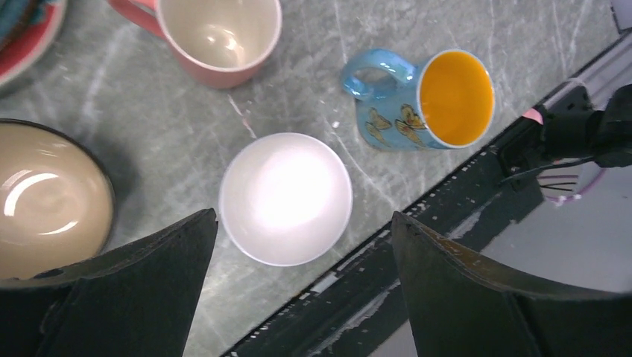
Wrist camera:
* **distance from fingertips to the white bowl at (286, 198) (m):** 0.169
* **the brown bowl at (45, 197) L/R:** left
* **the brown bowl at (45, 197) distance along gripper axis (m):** 0.069
